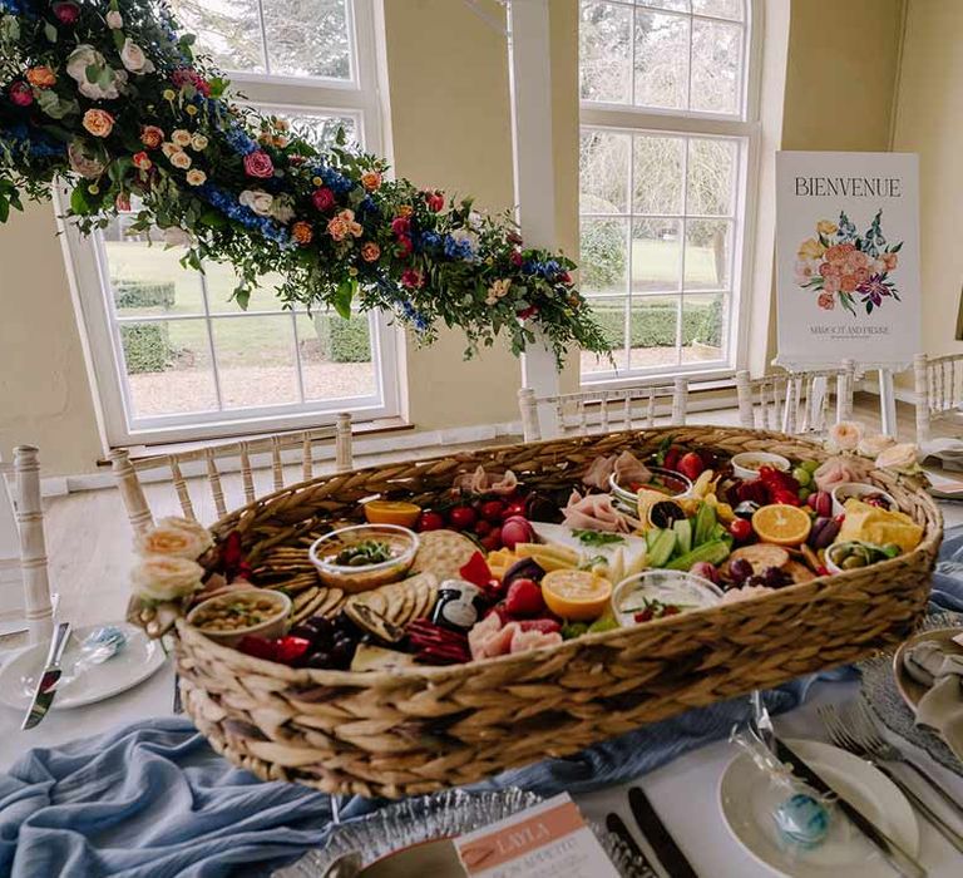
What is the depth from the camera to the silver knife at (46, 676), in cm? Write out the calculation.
Opposite edges: (68, 622), (32, 729)
Actual span parallel to the image plane ≈ 13.4 cm
Span in the image = √((68 − 32)² + (729 − 622)²) = 113 px
Focal length ≈ 650 px
Depth = focal length × actual span ÷ span in the image = 650 × 13.4 ÷ 113 = 77.1 cm
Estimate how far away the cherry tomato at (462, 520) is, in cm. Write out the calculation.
Opposite edges: (449, 518), (476, 518)
Actual span parallel to the image plane ≈ 3.6 cm
Span in the image = 476 − 449 = 27 px
Depth = focal length × actual span ÷ span in the image = 650 × 3.6 ÷ 27 = 86.7 cm
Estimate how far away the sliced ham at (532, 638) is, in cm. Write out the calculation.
Opposite edges: (510, 639), (562, 637)
Actual span parallel to the image plane ≈ 4.0 cm
Span in the image = √((562 − 510)² + (639 − 637)²) = 52 px
Depth = focal length × actual span ÷ span in the image = 650 × 4.0 ÷ 52 = 50.0 cm
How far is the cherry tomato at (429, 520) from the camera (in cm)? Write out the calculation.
Opposite edges: (417, 520), (444, 520)
Actual span parallel to the image plane ≈ 3.5 cm
Span in the image = 444 − 417 = 27 px
Depth = focal length × actual span ÷ span in the image = 650 × 3.5 ÷ 27 = 84.3 cm
